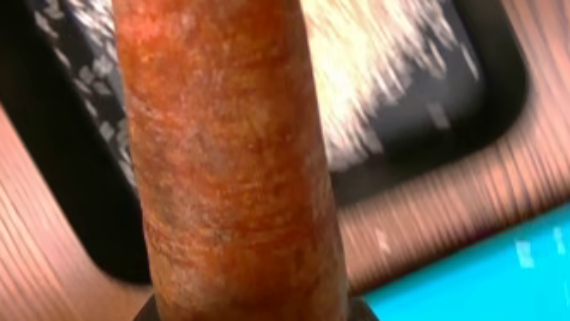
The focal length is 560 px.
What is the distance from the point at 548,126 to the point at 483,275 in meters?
0.070

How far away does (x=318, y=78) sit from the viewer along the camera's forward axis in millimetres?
230

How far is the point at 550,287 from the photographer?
24.6 cm

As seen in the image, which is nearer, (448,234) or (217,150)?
(217,150)

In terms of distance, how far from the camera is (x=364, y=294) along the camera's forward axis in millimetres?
263

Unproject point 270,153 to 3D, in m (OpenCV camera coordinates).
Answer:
(-0.002, -0.001, 0.069)

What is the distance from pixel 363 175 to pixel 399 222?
0.028 meters

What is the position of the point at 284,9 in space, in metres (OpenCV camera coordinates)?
(0.000, -0.019, 0.068)

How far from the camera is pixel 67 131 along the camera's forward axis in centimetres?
25.1

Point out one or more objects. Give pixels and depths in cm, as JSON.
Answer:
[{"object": "carrot", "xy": [220, 127], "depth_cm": 6.7}]

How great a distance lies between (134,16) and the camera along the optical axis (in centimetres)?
6.6

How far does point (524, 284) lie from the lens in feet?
0.811

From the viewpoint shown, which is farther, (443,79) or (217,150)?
(443,79)

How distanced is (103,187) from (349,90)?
12.1 centimetres

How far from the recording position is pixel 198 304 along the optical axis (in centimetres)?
7.3

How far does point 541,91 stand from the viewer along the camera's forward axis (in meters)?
0.225

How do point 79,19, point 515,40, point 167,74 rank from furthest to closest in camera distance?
point 79,19 > point 515,40 > point 167,74

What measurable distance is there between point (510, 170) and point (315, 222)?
18.5 centimetres
